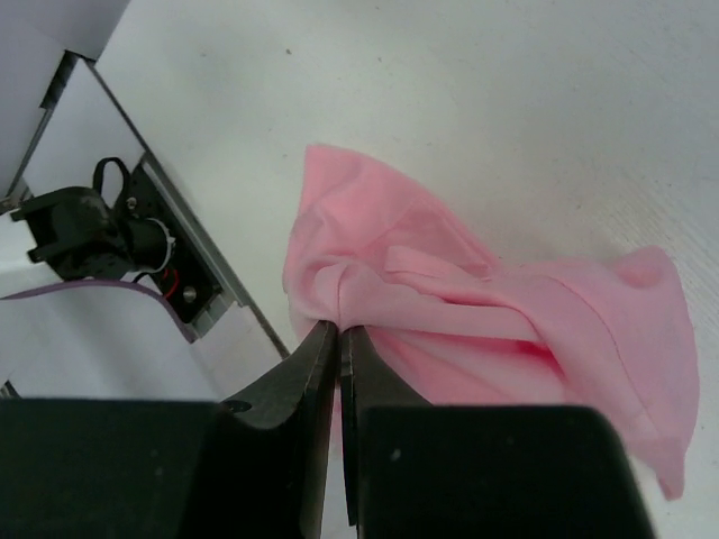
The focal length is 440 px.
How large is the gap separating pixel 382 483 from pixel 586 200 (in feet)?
1.147

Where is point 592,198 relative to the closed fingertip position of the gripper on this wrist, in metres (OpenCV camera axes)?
(0.181, -0.075, 0.178)

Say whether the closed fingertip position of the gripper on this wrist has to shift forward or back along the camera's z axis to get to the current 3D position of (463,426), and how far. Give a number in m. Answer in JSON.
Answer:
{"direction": "back", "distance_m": 0.116}

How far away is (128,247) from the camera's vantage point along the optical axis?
0.456 metres

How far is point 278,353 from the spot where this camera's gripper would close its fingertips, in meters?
0.335

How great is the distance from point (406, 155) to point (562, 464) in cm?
38.3

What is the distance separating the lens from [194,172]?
515mm

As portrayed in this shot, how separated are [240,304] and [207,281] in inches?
2.04

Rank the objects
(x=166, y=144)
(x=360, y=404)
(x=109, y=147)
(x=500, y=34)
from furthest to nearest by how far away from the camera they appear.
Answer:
(x=109, y=147) → (x=166, y=144) → (x=500, y=34) → (x=360, y=404)

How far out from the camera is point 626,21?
311 millimetres

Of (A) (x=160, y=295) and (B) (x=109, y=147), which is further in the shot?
(B) (x=109, y=147)

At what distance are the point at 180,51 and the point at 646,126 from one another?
493 millimetres

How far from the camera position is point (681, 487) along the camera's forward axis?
1.010 feet

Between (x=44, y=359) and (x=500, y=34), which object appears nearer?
(x=500, y=34)

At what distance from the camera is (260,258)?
0.474 metres

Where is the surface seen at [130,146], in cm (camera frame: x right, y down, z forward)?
(-29.5, -16.7, 56.1)

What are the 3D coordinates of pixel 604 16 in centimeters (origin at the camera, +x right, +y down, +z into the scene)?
(17.9, -19.0, 31.7)

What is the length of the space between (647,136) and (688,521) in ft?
0.903

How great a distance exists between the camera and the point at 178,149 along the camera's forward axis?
1.725ft

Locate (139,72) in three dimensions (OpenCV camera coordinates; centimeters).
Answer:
(-27.9, -25.9, 55.3)

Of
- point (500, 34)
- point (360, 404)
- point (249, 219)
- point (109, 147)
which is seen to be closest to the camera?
point (360, 404)

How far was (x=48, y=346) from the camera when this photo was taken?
685 millimetres

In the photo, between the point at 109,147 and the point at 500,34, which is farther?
the point at 109,147

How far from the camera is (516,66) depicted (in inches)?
13.66

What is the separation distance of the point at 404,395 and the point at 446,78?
0.354 metres

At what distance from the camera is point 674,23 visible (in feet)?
0.981

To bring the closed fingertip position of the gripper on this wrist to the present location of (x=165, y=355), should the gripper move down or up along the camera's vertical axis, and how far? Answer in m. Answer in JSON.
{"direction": "down", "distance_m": 0.085}
